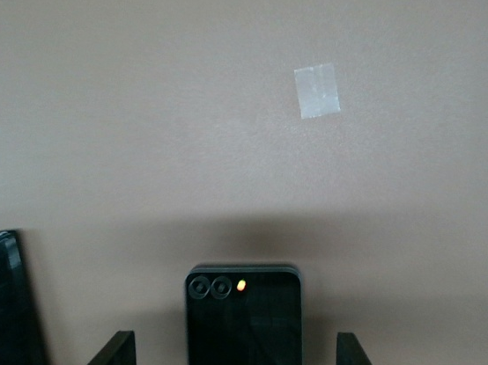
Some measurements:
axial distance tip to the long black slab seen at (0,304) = 2.0 in
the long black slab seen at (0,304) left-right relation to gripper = left
